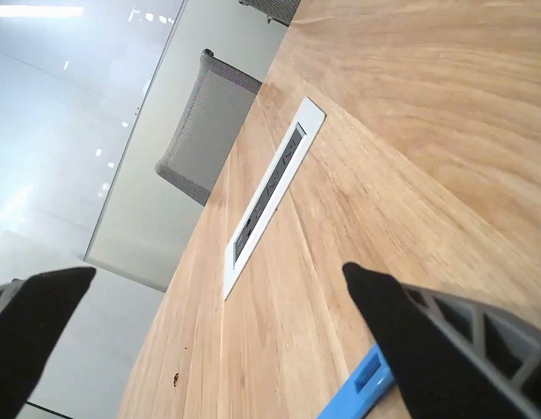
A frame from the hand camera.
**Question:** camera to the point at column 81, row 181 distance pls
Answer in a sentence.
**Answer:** Its depth is about 289.2 cm.

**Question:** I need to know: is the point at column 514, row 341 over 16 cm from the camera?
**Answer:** No.

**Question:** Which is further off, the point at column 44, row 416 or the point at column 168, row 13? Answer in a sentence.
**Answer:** The point at column 168, row 13 is further away.

